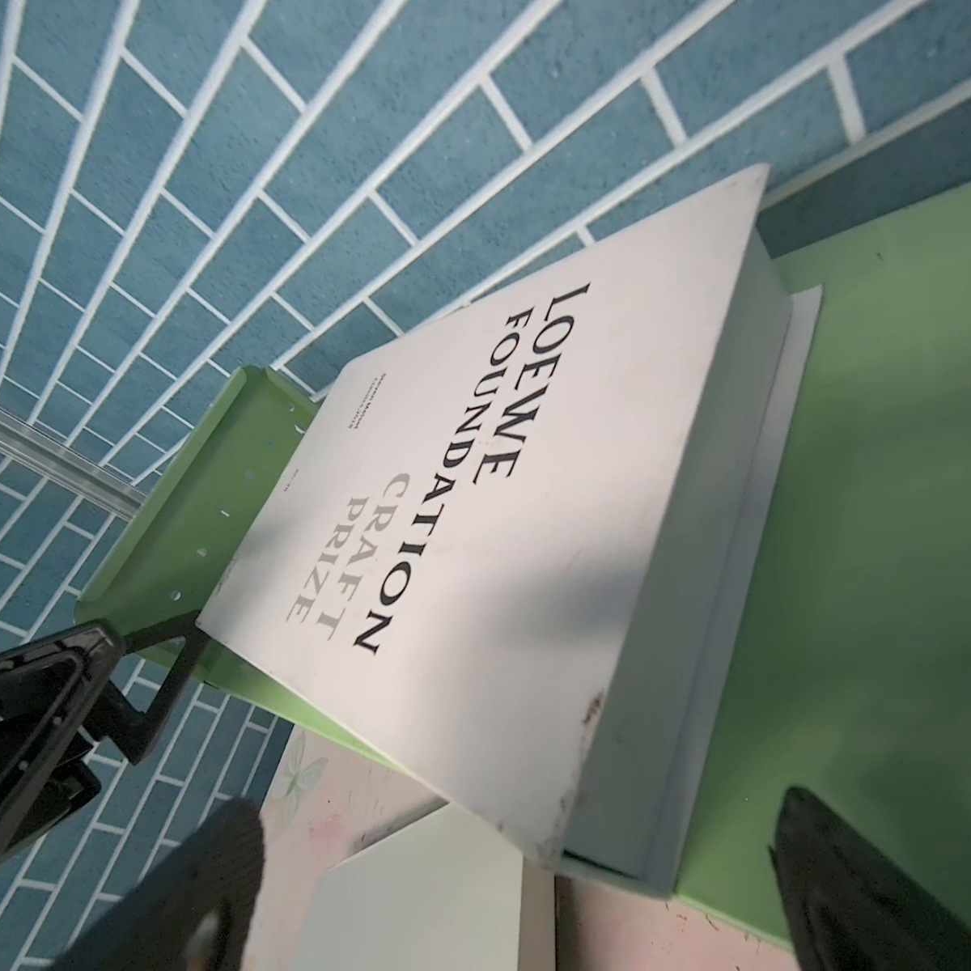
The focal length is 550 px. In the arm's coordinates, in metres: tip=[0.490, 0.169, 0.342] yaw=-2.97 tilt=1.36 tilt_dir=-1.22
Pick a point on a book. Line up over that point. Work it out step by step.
Book: pixel (492, 568)
Spot straight below the gripper: (540, 841)
Error right in the image ≈ -0.013 m
Error up in the image ≈ 0.069 m
Image right, in the arm's axes = (cos(yaw), sin(yaw)) = (cos(-2.97), sin(-2.97)) = (-0.985, -0.171)
Image up, in the arm's axes = (-sin(yaw), cos(yaw)) = (0.171, -0.985)
Move = error right * image right + error up * image up = -0.013 * (-0.985, -0.171) + 0.069 * (0.171, -0.985) = (0.025, -0.066) m
New position = tip + move = (0.490, 0.169) + (0.025, -0.066) = (0.515, 0.103) m
Length of the move = sqrt(0.025^2 + (-0.066)^2) = 0.071 m
Already lined up (within 0.02 m)? 0.071 >= 0.02, so no
